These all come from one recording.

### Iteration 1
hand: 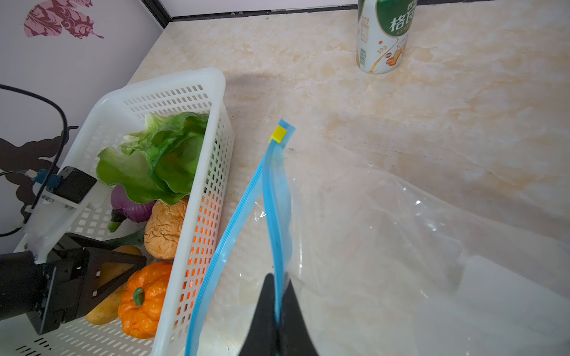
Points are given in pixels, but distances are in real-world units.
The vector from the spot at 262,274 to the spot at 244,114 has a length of 9.9 inches.

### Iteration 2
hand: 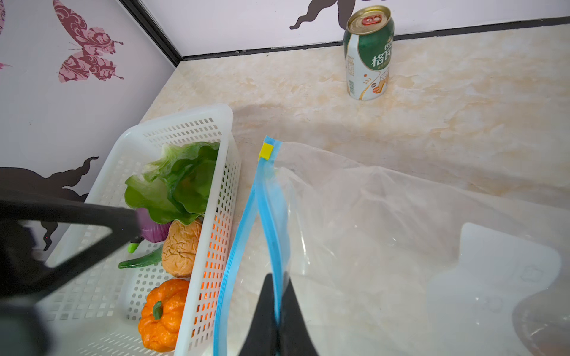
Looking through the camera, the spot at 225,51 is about 24.7 inches away.
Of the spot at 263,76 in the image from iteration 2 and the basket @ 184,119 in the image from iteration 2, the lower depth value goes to the basket @ 184,119 in the image from iteration 2.

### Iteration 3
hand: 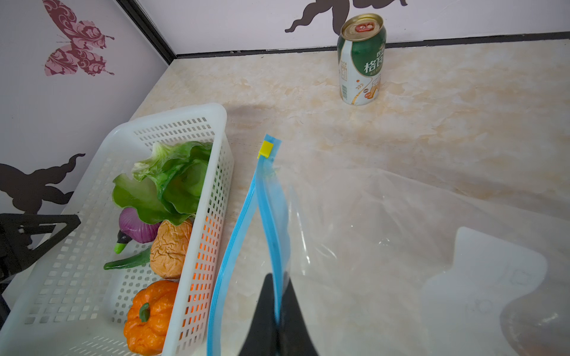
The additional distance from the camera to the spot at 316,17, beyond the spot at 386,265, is 8.2 inches.
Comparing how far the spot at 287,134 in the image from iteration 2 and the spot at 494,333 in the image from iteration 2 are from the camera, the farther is the spot at 287,134 in the image from iteration 2.
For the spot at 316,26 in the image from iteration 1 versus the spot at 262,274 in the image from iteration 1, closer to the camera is the spot at 262,274 in the image from iteration 1.
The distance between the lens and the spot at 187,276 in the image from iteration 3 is 8.1 inches.
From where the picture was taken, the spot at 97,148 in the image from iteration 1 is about 13.1 inches away.
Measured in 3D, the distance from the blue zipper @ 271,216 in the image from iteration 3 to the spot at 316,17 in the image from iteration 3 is 19.6 inches.
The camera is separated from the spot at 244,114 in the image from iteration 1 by 14.5 inches.
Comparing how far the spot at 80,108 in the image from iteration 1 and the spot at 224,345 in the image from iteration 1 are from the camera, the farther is the spot at 80,108 in the image from iteration 1.
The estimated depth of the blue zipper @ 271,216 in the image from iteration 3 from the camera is 3.6 inches.
